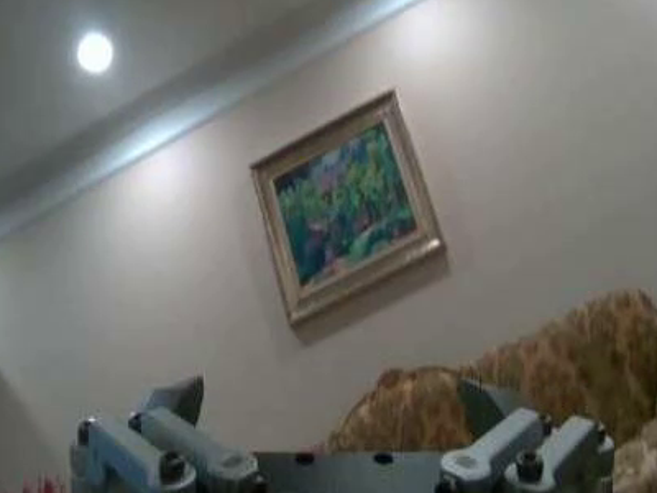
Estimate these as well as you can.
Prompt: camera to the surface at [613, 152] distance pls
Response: 8.2ft

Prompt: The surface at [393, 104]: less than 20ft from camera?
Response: yes

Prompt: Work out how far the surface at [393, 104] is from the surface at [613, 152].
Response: 3.4ft

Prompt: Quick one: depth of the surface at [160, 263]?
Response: 9.1ft

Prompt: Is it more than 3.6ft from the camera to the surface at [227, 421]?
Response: yes

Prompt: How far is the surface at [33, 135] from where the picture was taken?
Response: 9.0ft

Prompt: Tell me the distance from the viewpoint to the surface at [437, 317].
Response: 8.3ft

